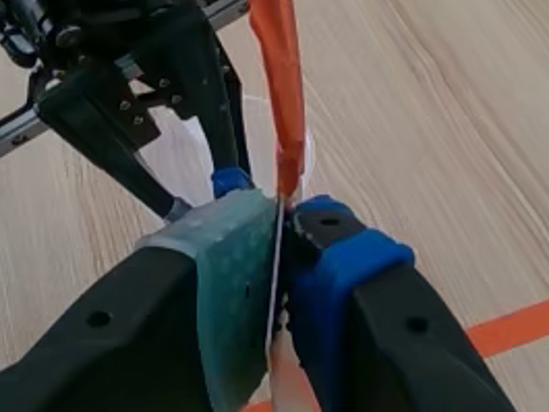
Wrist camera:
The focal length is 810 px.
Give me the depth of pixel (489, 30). About 58.4 centimetres
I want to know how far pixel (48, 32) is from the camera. About 33.1 centimetres
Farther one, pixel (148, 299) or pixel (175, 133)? Pixel (175, 133)
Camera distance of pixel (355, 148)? About 52.8 centimetres
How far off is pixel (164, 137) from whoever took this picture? About 54.8 centimetres
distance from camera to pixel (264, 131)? About 54.0 centimetres
